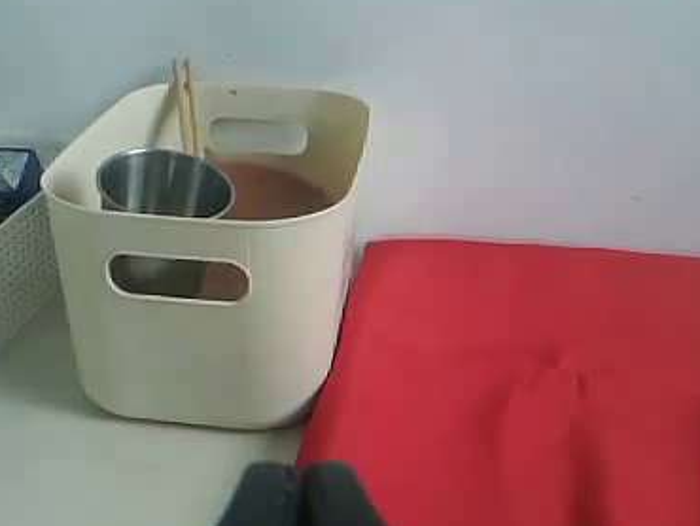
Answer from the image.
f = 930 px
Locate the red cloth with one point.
[600, 441]
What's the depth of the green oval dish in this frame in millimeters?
Not in view
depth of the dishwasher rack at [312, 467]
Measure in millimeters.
Not in this picture
